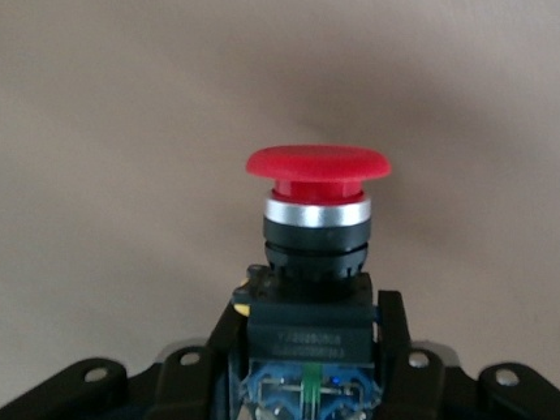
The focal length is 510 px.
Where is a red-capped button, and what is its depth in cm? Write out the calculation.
Location: (311, 174)
Endpoints: (257, 174), (386, 174)
Span in the image = 386 - 257 = 129 px
Physical span ≈ 3.4 cm
Distance = focal length × physical span / span in the image = 510 × 3.4 / 129 = 13.4 cm
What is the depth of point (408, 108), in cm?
23.9
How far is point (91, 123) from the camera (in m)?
0.258
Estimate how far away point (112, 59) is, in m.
0.248
